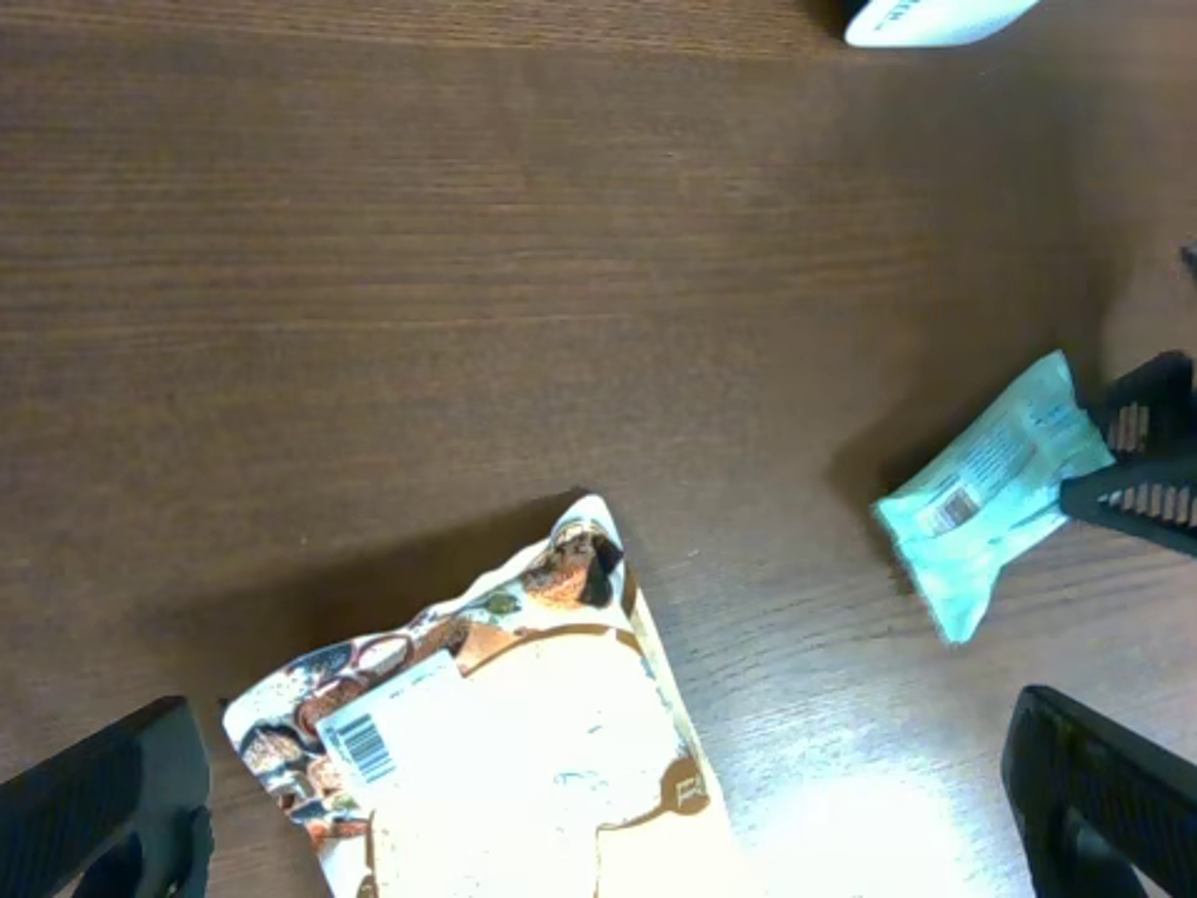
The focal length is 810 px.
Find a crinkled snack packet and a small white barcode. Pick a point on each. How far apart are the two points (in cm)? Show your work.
Crinkled snack packet: pixel (472, 749), depth ≈ 28.9 cm
Small white barcode: pixel (362, 737), depth ≈ 27.1 cm
Gap across the image ≈ 3.5 cm
Depth gap = 28.9 - 27.1 = 1.8 cm
Distance = √(gap across the image² + depth gap²) = √(3.5² + 1.8²) = 3.9 cm
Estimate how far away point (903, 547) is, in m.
0.368
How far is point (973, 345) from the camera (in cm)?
39.5
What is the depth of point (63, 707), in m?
0.266
